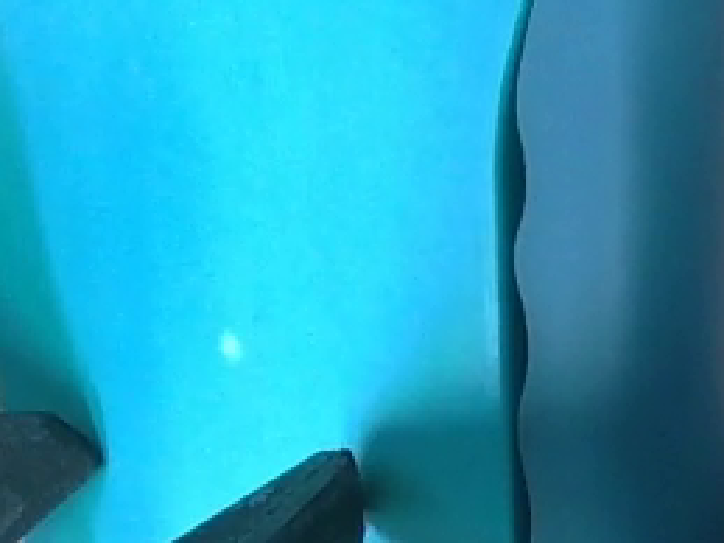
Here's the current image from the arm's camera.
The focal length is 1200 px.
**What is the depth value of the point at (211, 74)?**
~16.1 centimeters

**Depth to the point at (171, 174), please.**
~17.2 centimeters

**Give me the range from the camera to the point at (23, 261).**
~21.1 centimeters

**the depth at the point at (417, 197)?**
~13.6 centimeters

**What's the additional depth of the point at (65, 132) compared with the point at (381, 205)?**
~5.1 centimeters

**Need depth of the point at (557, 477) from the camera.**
~12.9 centimeters

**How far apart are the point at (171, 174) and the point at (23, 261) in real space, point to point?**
~4.9 centimeters

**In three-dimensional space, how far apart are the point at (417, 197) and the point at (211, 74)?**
~3.8 centimeters

